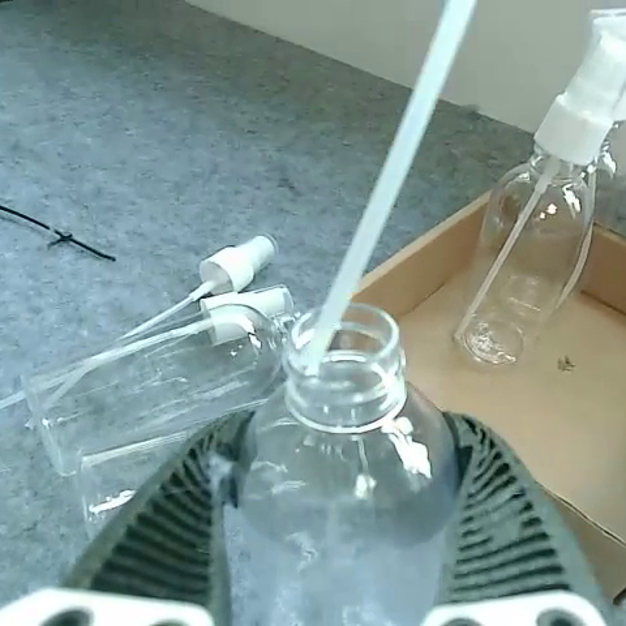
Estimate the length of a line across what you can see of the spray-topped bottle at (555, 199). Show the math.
True size ≈ 3.9 cm
Endpoints: (499, 183), (593, 211)
Size in pixels = sqrt((593 - 499)^2 + (211 - 183)^2) = 98 px
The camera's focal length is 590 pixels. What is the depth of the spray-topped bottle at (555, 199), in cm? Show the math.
Depth = focal length * true size / size in pixels = 590 * 3.9 / 98 = 23.5 cm
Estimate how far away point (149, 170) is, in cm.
38.4
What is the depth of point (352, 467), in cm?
10.1
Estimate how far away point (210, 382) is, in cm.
26.2
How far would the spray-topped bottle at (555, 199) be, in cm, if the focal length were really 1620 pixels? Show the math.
Depth = focal length * true size / size in pixels = 1620 * 3.9 / 98 = 64.5 cm
